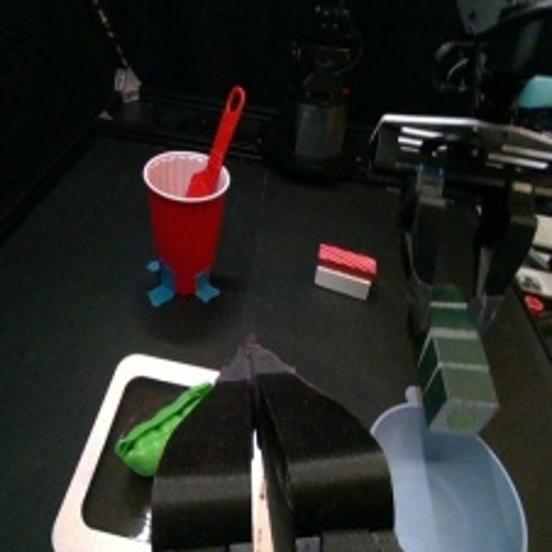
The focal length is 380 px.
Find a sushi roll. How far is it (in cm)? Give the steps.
Pixel: (350, 274)
Edge pixels: (318, 264), (372, 279)
Apparent size = √((372 - 318)² + (279 - 264)²) = 56 px
Physical size ≈ 7.1 cm
Depth = focal length · physical size / apparent size = 380 · 7.1 / 56 = 48.2 cm
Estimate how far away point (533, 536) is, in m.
0.340
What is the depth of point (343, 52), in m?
0.644
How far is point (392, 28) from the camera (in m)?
0.812
